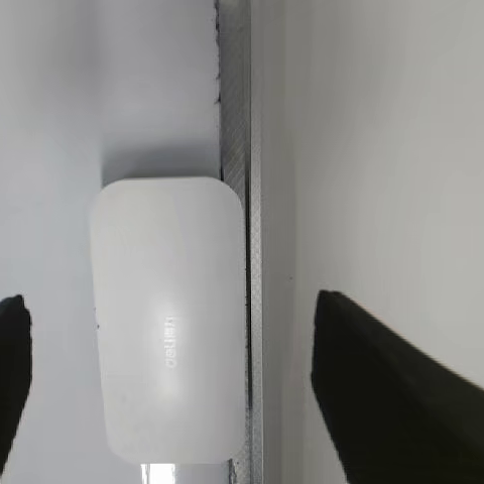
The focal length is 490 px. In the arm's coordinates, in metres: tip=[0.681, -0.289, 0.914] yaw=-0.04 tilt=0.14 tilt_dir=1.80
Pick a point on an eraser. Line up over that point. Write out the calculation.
Eraser: pixel (167, 319)
Spot straight below the gripper: (174, 211)
Error right in the image ≈ -0.003 m
Error up in the image ≈ -0.053 m
Image right, in the arm's axes = (cos(yaw), sin(yaw)) = (cos(-0.04), sin(-0.04)) = (0.999, -0.040)
Image up, in the arm's axes = (-sin(yaw), cos(yaw)) = (0.040, 0.999)
Move = error right × image right + error up × image up = -0.003 × (0.999, -0.040) + (-0.053) × (0.040, 0.999) = (-0.005, -0.053) m
Target = tip + move = (0.681, -0.289) + (-0.005, -0.053) = (0.676, -0.342) m
Distance to move = √((-0.005)² + (-0.053)²) = 0.053 m
Lined up already (within 0.02 m)? 0.053 ≥ 0.02, so no
